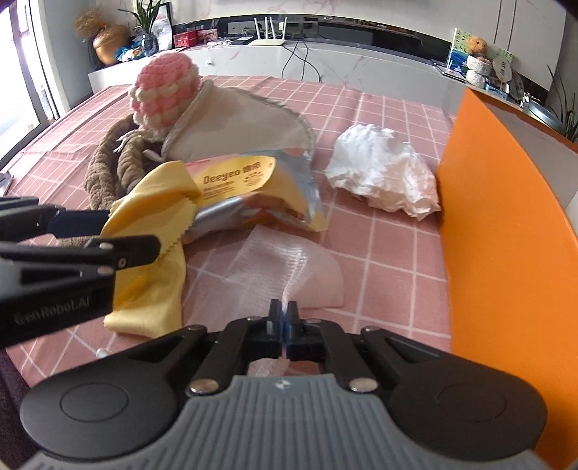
Say which is nearer to the lens: the spot at <302, 381> or the spot at <173, 56>. Answer in a sentence.
The spot at <302, 381> is closest.

For this image, determine the depth of the spot at <175, 37>. Give it in m. Answer in a sentence.
That's 1.391 meters.

For the log: distance between the spot at <173, 172> and the spot at <126, 178> (m)? Tell me briefly.
About 0.061 meters.

Tell me if the spot at <327, 23> is farther away than the spot at <173, 172>. Reply YES or NO.
YES

I'd like the distance from the camera to the spot at <126, 178>. Give it in m. Tell me briefly.
Roughly 0.198 meters.

Checking: how far is the spot at <393, 35> from my camera right now (m)? Tell me briefly.
Roughly 1.108 meters from the viewpoint.

